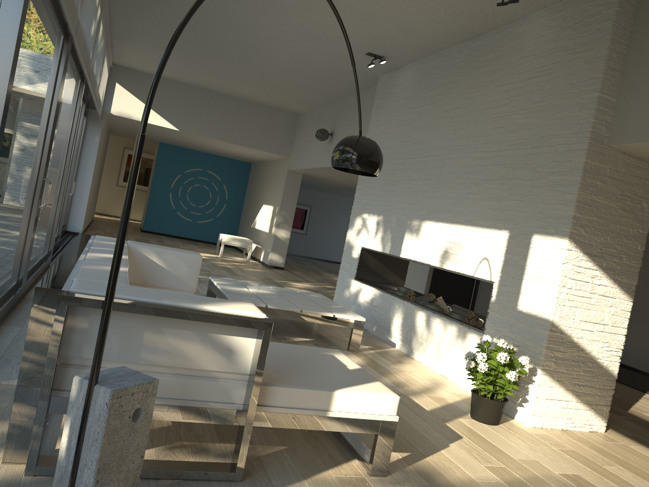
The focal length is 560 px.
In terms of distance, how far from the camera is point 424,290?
30.1ft

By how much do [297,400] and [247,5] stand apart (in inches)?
177

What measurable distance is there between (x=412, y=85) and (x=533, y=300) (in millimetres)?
3210

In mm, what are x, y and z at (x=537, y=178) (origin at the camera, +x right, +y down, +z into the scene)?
(1555, -422, 4109)

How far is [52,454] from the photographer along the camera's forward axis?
2123 mm

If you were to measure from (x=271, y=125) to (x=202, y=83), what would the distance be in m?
1.57

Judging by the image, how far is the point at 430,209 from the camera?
17.8 ft

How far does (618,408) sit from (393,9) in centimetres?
401

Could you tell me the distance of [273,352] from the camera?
2.85 meters

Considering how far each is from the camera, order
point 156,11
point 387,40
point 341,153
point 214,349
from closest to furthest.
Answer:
point 214,349
point 341,153
point 387,40
point 156,11

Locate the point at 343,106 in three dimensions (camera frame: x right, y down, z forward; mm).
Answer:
(299, -2007, 8680)

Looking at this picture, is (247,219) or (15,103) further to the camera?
(247,219)

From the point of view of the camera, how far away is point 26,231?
14.1 ft

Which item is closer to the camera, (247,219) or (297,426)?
(297,426)

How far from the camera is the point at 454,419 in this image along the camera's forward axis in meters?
3.60

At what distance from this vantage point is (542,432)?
3698 mm

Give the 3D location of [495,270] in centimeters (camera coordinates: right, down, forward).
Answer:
(132, 26, 435)

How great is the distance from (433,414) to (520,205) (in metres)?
1.69

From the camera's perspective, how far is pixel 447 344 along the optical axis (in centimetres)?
479

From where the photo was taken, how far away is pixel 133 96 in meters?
9.92

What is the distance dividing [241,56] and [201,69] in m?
1.46

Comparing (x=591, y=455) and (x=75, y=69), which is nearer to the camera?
(x=591, y=455)

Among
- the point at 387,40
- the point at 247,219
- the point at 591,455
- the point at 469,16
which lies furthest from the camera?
the point at 247,219
